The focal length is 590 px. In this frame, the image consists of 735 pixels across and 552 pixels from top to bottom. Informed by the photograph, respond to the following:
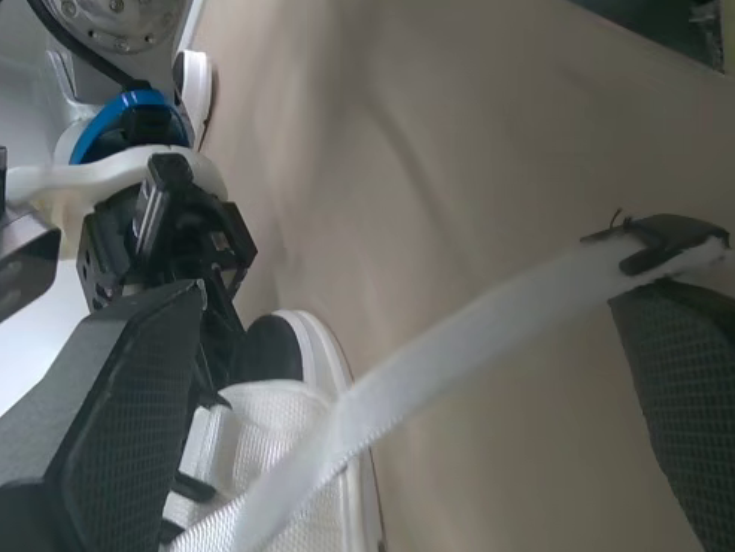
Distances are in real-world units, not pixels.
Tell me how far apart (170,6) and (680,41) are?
0.211m

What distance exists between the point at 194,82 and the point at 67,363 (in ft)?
1.474

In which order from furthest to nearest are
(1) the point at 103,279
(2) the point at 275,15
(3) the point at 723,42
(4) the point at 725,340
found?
(2) the point at 275,15 → (1) the point at 103,279 → (3) the point at 723,42 → (4) the point at 725,340

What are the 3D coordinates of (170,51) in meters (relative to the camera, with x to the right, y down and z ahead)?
(-0.092, -0.105, 0.271)

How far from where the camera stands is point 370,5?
0.252 m

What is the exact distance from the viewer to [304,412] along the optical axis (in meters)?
0.180

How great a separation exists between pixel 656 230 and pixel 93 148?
220 mm

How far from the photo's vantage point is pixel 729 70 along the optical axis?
107 mm

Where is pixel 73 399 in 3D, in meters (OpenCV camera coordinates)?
(-0.031, 0.013, 0.061)

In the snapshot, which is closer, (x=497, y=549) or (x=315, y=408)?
(x=497, y=549)

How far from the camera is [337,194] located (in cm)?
23.7

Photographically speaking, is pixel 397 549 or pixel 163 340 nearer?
pixel 163 340

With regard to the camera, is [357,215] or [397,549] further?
[357,215]

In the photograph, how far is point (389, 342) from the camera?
180 millimetres

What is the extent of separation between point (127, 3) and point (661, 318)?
9.62 inches

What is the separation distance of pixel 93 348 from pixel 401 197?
0.446 feet

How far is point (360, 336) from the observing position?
19.6cm

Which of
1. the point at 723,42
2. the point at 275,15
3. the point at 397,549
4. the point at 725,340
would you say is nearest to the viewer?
the point at 725,340

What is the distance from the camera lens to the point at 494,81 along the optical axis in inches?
6.47

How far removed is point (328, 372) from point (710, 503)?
0.133 m

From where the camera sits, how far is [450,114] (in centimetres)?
17.9

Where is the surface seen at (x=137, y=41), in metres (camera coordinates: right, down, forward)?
(-0.101, -0.103, 0.255)

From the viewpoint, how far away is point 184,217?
0.212 meters
